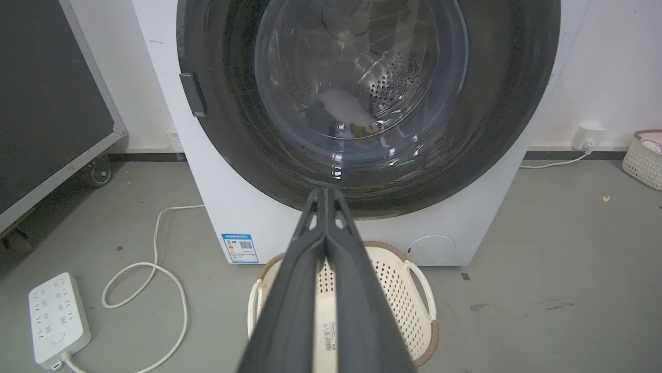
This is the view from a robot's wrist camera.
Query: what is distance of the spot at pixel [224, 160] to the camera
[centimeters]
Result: roughly 46 cm
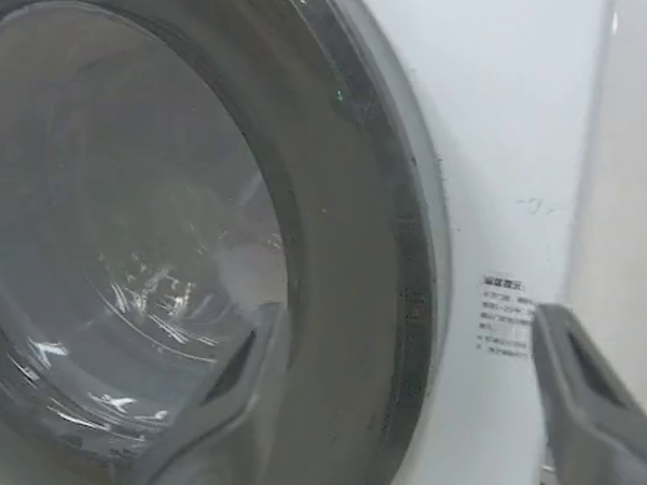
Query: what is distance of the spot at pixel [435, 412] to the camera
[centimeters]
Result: roughly 36 cm
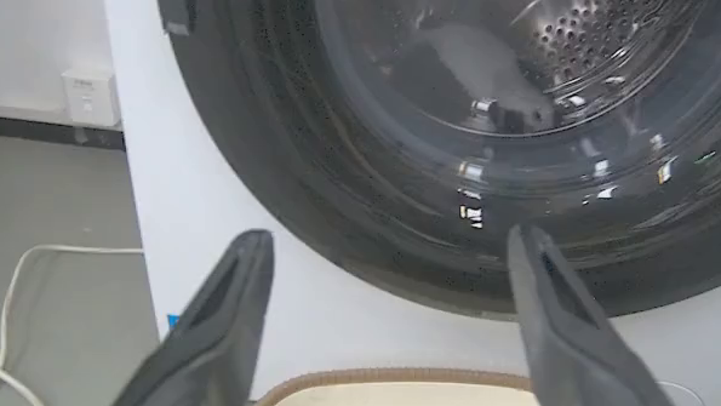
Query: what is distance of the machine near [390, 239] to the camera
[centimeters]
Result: roughly 46 cm
